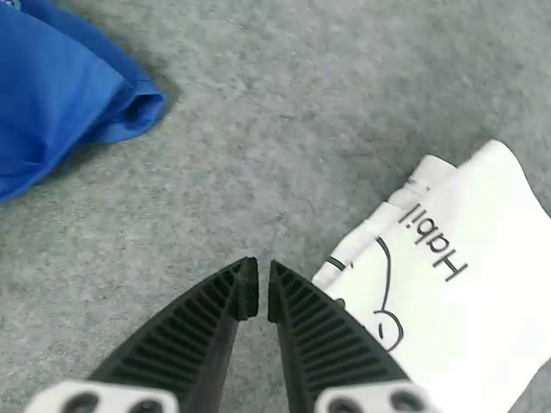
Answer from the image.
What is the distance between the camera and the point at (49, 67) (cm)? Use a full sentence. The camera sees the point at (49, 67) at a depth of 23.3 cm.
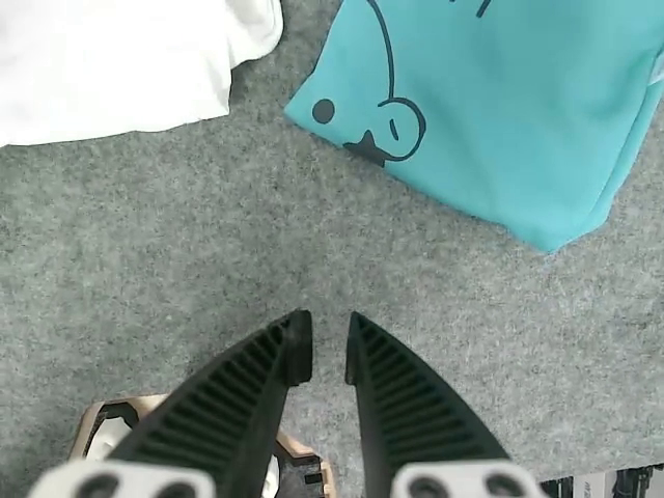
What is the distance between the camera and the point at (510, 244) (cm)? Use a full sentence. The camera sees the point at (510, 244) at a depth of 25.0 cm.
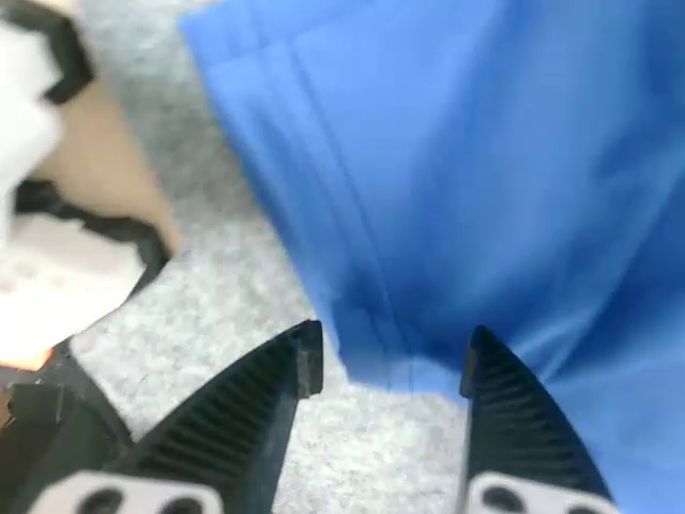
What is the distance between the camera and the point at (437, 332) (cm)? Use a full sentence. The camera sees the point at (437, 332) at a depth of 15.1 cm.
